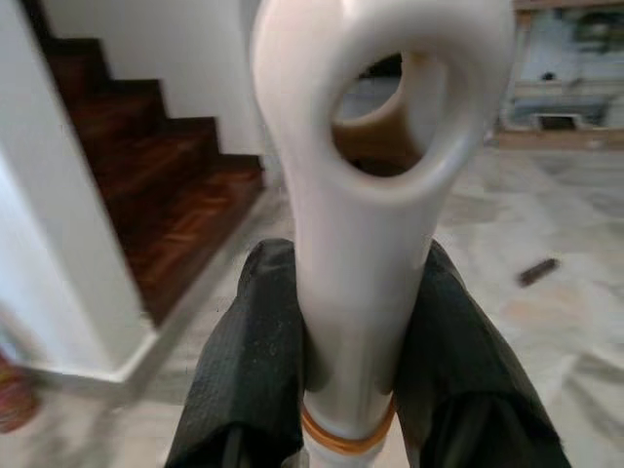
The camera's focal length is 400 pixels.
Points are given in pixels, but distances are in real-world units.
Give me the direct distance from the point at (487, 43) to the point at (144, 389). Around 43.4 inches.
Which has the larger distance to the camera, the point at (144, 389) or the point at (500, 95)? The point at (144, 389).
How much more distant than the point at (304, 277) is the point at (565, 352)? Around 35.7 inches.
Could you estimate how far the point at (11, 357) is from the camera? Around 37.4 inches.
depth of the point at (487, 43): Around 2.5 inches.
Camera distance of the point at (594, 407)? Around 33.9 inches.
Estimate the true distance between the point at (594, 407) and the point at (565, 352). Around 5.5 inches.
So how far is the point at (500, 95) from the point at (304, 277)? Around 1.9 inches.
